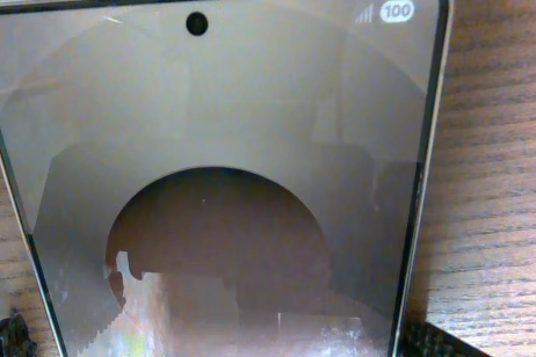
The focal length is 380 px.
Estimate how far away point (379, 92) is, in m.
0.067
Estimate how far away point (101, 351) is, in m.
0.094
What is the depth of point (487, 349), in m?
0.096
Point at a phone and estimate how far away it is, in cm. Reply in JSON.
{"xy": [212, 125], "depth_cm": 7.0}
